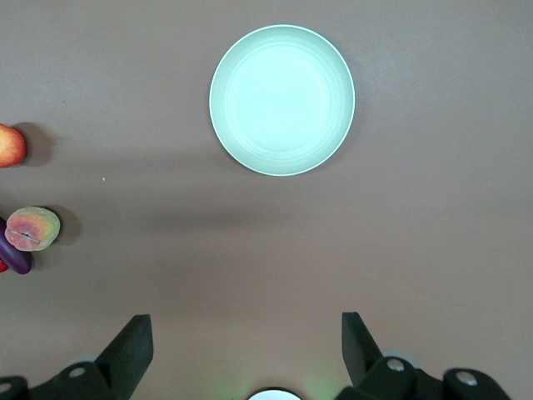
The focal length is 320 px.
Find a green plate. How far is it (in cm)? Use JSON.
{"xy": [281, 96], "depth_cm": 51.5}
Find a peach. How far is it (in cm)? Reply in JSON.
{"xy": [32, 229], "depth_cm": 55.3}
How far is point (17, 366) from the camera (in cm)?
70.7
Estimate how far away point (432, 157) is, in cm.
52.6
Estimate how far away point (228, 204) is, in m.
0.573
